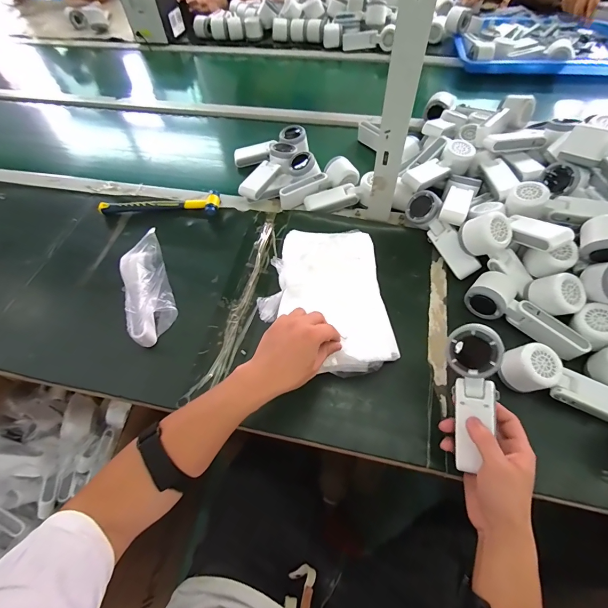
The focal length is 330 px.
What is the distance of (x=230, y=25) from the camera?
42.94 inches

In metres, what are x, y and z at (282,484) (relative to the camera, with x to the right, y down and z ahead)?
(-0.046, 0.383, 0.708)

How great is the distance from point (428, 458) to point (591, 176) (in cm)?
53.9

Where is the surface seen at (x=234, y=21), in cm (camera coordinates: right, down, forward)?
(-22.6, -92.5, 108.9)

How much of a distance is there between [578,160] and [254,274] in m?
0.569

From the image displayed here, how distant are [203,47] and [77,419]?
3.905 ft

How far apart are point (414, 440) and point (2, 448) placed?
753 millimetres

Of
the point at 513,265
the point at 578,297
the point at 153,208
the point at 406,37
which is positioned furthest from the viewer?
the point at 153,208

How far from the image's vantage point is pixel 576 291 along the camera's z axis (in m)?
0.465

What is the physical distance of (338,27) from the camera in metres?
1.003

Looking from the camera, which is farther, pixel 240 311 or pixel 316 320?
pixel 240 311

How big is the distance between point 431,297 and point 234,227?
39.2 cm

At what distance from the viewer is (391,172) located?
0.540 meters

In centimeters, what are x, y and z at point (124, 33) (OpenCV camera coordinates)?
(-63.2, -95.1, 117.2)

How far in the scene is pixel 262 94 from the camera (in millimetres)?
1777

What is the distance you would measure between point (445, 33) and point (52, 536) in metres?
1.400

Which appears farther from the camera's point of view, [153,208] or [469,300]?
[153,208]

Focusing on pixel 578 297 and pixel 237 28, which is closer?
pixel 578 297

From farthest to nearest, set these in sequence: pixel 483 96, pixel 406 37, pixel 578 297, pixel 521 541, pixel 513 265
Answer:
pixel 483 96 → pixel 513 265 → pixel 578 297 → pixel 406 37 → pixel 521 541

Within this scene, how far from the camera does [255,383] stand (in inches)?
14.44

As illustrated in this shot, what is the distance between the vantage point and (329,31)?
40.24 inches

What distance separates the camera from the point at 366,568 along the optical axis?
0.598 m

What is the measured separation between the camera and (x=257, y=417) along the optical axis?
46.8 cm
